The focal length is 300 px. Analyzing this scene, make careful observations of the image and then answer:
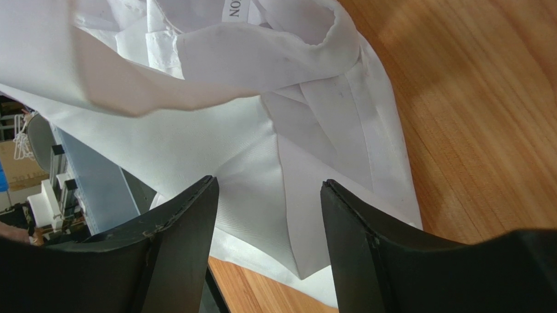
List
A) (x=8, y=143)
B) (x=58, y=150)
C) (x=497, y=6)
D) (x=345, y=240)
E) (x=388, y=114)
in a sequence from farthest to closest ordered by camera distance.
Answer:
(x=8, y=143) → (x=58, y=150) → (x=388, y=114) → (x=497, y=6) → (x=345, y=240)

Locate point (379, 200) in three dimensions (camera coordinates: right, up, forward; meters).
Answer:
(0.055, -0.024, 0.164)

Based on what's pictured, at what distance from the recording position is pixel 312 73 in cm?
16.4

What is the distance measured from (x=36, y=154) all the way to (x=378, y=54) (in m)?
1.760

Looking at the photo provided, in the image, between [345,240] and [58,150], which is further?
[58,150]

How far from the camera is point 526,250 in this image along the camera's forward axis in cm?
3.5

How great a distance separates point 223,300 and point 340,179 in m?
0.279

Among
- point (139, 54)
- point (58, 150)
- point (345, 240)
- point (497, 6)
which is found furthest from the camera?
point (58, 150)

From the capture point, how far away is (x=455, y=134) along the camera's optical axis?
0.483 ft

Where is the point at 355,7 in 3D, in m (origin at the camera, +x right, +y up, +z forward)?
(0.043, 0.084, 0.165)

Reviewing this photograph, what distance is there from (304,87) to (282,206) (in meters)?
0.071

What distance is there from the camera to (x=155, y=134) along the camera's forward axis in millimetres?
137

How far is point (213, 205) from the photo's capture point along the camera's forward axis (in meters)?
0.141

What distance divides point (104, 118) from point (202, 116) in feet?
0.142

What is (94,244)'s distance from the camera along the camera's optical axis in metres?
0.069

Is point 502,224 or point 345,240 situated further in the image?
point 502,224

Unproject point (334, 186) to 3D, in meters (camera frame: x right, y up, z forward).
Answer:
(0.024, -0.013, 0.132)

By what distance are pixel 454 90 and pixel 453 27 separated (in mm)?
29

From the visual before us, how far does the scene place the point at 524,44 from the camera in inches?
4.83

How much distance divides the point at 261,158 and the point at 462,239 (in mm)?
114

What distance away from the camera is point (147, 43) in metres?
0.224

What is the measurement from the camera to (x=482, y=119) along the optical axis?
0.454 ft

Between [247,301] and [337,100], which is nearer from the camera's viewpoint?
[337,100]
